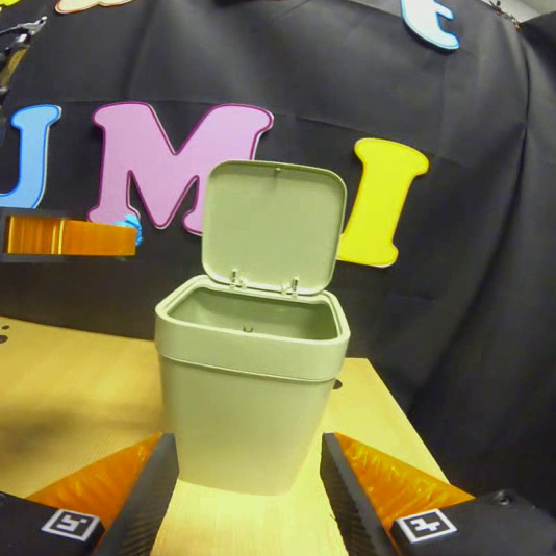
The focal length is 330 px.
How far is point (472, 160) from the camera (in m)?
0.544
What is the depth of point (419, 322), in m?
0.750
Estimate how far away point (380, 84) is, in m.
0.484
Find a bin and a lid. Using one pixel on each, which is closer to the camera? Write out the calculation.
Bin: pixel (271, 297), depth ≈ 48.3 cm
Lid: pixel (275, 203), depth ≈ 43.7 cm
Depths: 43.7 < 48.3
Closer to the camera: lid
